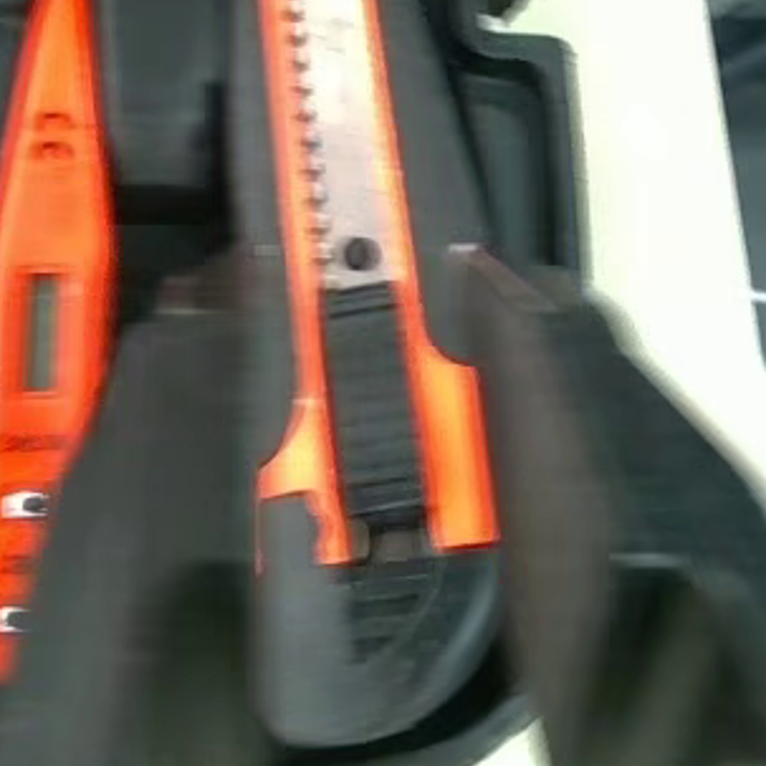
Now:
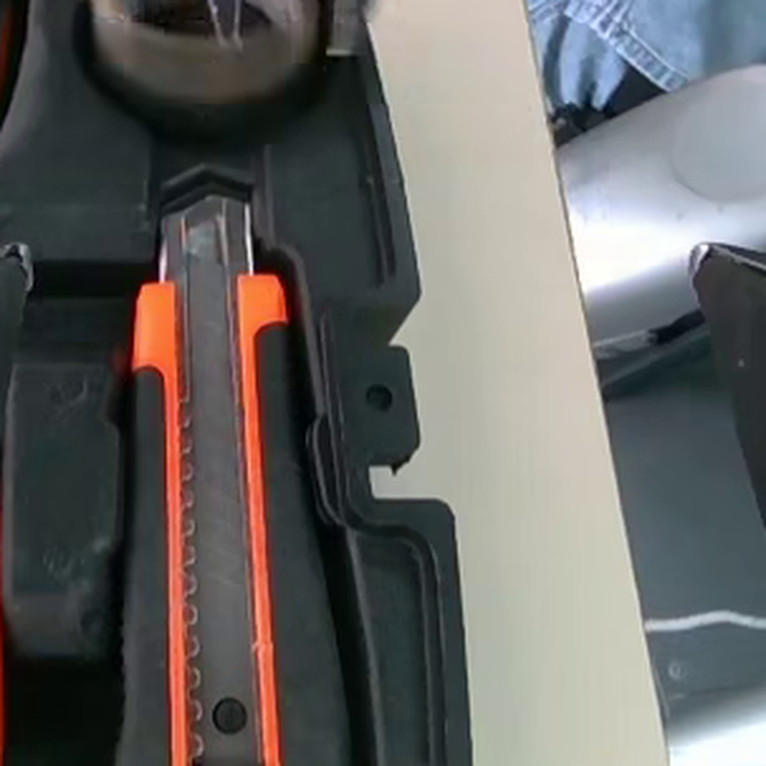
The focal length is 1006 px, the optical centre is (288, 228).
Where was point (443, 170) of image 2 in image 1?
out of view
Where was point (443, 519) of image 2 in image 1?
[560, 54]
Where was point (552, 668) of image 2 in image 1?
[650, 230]
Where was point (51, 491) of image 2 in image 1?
[153, 21]
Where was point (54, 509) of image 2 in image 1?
[157, 38]
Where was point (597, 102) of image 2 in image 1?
out of view
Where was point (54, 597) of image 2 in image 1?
[162, 120]
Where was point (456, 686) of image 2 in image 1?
[575, 206]
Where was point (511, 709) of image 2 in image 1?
[609, 264]
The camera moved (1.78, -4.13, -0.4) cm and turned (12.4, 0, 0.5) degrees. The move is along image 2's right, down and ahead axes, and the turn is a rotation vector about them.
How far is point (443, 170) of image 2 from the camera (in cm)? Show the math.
In image 1: out of view, so can't triangulate
Depth ≈ 23.4 cm
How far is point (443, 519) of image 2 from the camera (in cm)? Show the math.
In image 1: (560, 54)
Lens distortion: small
Without the rotation = (560, 54) rotated by (-12.4, 0, -0.5) degrees = (556, 271)
Disparity in y = 271 − 519 = -248 px
Pixels from centre = 271 − 228 = 43 px
Depth = (focal length × move down − pixels from centre × move ahead) ÷ disparity = (1006 × (-4.13) − 43 × (-0.4)) ÷ (-248) = (-4154.78 − (-17.2)) ÷ (-248) = -4137.58 ÷ (-248) = 16.7 cm
